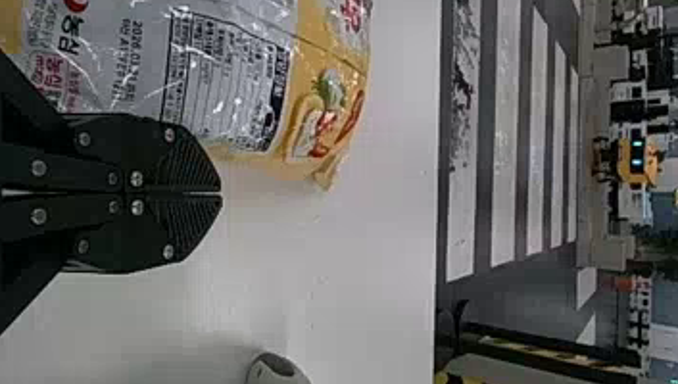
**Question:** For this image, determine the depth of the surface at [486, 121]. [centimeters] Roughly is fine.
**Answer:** 277 centimeters

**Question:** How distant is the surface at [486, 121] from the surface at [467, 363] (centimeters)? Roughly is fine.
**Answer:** 153 centimeters

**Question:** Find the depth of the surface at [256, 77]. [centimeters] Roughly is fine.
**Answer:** 21 centimeters

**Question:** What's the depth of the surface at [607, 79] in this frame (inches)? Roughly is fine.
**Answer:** 223 inches

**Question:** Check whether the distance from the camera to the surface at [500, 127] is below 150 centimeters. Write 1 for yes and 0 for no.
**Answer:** 0

